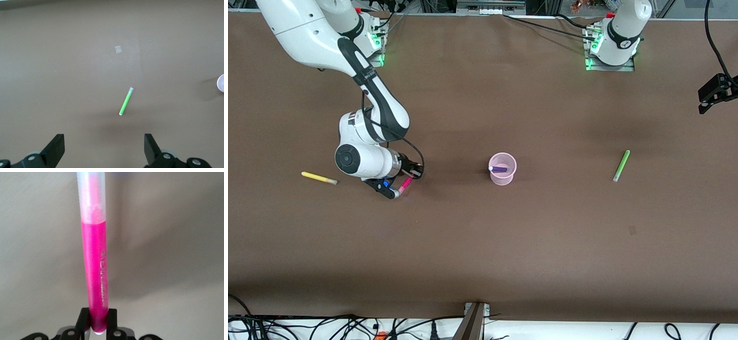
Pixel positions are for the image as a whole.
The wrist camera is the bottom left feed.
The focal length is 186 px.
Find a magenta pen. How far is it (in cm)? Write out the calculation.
Position in the image: (94, 252)
Edge pixels: (82, 245), (106, 245)
Size in the image = 106 − 82 = 24 px
True size ≈ 1.5 cm
Depth = focal length × true size ÷ size in the image = 186 × 1.5 ÷ 24 = 11.6 cm
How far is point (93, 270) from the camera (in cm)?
12.1
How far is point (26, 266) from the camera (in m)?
0.18
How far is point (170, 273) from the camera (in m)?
0.17
